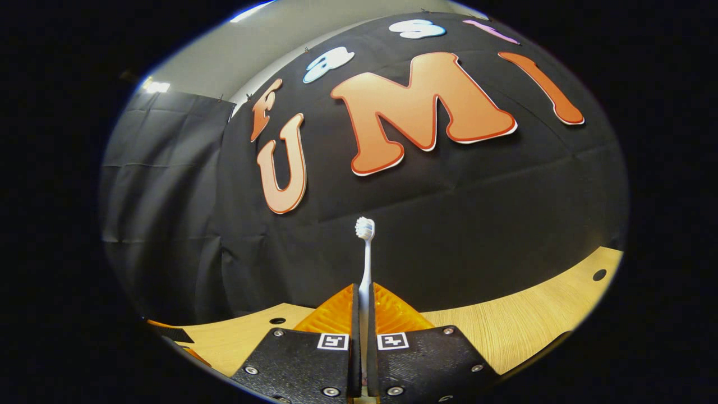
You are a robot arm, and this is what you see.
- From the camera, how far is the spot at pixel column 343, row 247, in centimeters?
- I'd estimate 41.2 centimeters.
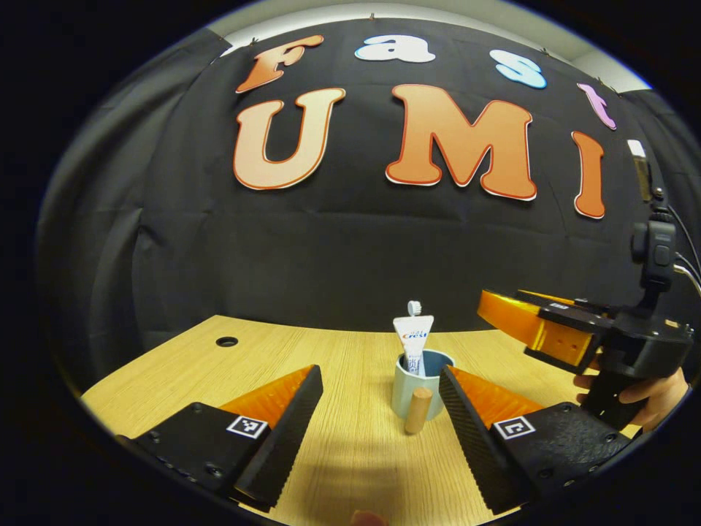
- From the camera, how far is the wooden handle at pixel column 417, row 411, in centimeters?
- I'd estimate 20.8 centimeters.
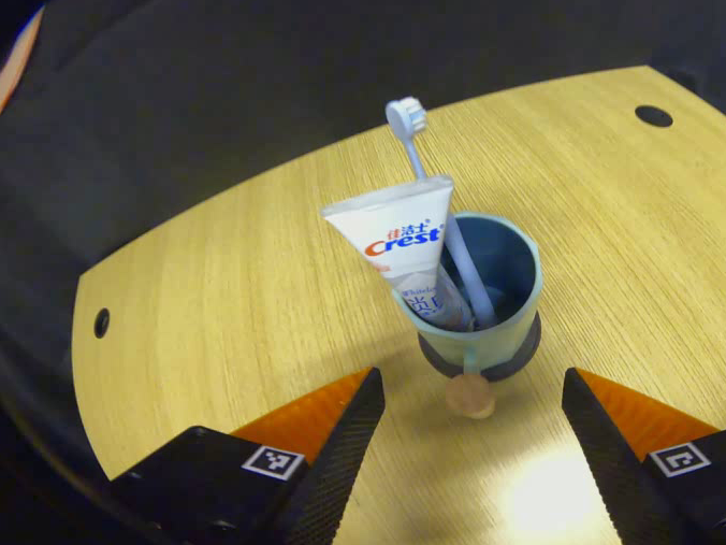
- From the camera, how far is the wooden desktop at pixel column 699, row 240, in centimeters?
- I'd estimate 19.8 centimeters.
